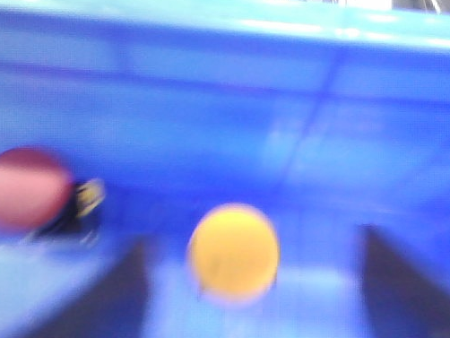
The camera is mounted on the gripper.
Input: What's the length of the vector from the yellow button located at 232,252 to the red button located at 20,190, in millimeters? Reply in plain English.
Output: The straight-line distance between the yellow button located at 232,252 and the red button located at 20,190 is 94 millimetres.
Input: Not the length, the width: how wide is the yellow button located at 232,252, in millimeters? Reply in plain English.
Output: The yellow button located at 232,252 measures 39 millimetres across.
